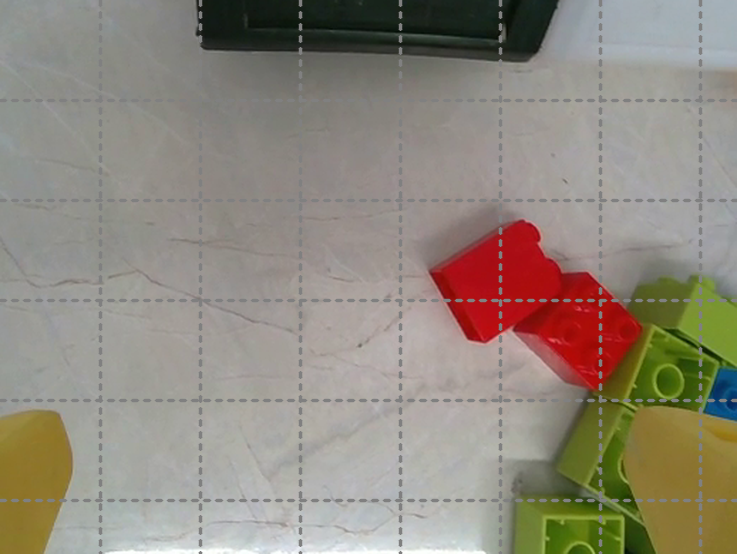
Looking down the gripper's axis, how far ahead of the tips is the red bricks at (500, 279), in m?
0.108 m
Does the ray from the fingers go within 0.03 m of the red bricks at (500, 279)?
No
